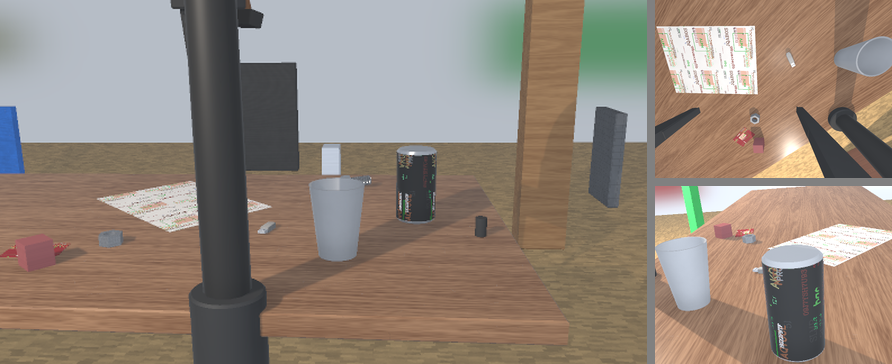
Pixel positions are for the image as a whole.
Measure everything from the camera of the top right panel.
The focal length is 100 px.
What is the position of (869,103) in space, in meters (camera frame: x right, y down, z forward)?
(0.332, 0.048, 0.338)

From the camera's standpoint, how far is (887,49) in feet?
0.677

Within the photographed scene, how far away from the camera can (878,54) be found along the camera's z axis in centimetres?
22.6

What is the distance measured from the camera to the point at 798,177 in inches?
54.12

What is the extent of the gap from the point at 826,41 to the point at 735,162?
59.8cm

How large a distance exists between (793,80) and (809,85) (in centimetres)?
5.8

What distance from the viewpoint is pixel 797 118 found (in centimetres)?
36.7

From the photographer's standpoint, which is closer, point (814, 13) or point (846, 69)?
point (814, 13)

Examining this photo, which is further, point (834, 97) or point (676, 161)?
point (676, 161)

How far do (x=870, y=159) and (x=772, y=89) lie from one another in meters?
0.287

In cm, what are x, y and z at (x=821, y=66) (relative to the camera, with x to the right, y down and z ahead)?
(15.2, -7.0, 30.9)

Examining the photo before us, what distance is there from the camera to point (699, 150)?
431mm

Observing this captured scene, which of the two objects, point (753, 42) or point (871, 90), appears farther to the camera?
point (871, 90)

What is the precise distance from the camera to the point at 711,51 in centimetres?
30.7

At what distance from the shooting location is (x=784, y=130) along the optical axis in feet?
1.260

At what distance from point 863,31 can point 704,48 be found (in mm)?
472

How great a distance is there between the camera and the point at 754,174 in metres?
0.464
